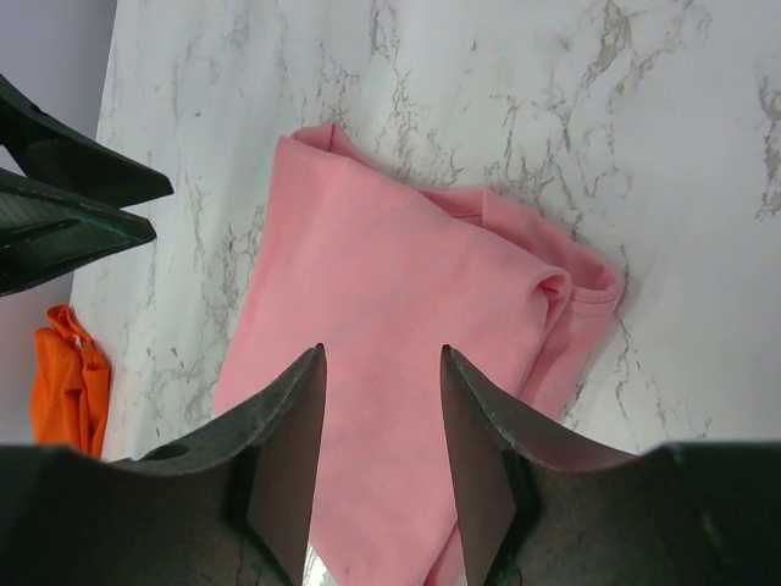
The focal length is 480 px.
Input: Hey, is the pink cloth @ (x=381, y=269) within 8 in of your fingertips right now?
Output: yes
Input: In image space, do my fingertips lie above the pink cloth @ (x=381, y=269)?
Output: no
